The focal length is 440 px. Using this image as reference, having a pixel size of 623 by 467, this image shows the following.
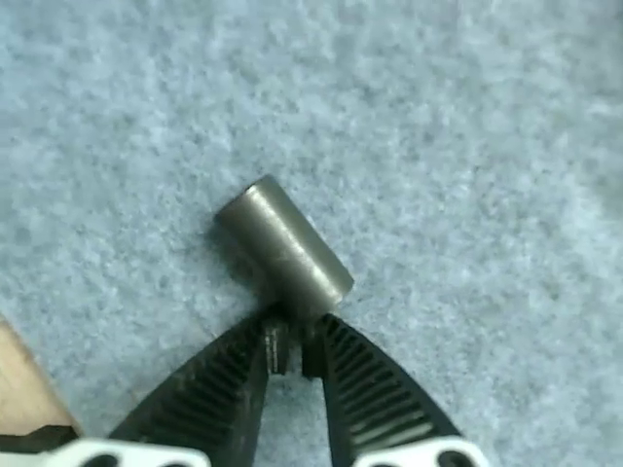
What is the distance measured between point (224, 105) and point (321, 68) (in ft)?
0.083

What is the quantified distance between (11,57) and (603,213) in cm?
15.2

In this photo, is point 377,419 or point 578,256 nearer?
point 377,419

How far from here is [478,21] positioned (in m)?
0.104

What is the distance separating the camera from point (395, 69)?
10.6cm

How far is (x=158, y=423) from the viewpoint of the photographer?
0.080 m

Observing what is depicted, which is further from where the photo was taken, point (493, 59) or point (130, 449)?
point (493, 59)

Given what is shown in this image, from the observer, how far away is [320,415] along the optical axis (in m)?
0.123

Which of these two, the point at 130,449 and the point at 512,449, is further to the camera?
the point at 512,449

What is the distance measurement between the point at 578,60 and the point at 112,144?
0.116m

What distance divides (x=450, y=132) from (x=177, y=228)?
0.073m

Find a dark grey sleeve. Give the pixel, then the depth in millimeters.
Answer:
(282, 248), 102 millimeters

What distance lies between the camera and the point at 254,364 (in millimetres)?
99

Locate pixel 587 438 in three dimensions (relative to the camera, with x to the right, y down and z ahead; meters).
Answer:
(0.075, 0.058, 0.125)

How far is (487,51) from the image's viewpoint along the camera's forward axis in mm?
105

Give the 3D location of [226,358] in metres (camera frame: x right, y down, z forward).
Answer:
(-0.022, 0.028, 0.098)

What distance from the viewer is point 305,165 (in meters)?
0.111

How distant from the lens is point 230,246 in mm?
115
